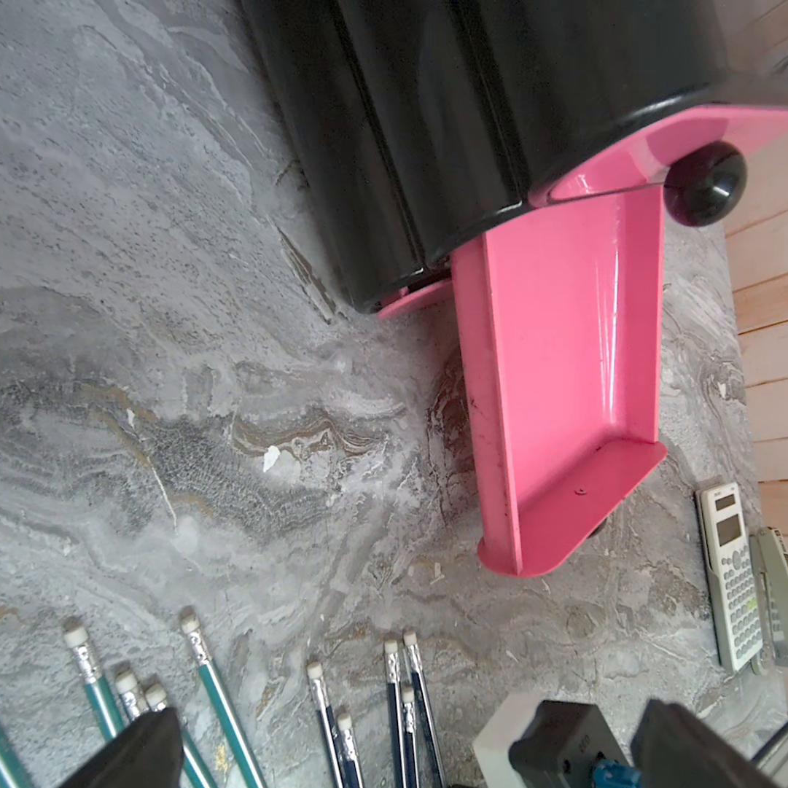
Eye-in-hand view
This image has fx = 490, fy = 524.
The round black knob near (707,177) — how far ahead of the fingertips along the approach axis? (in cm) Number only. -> 16.0
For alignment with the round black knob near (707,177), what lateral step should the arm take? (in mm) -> right: 120
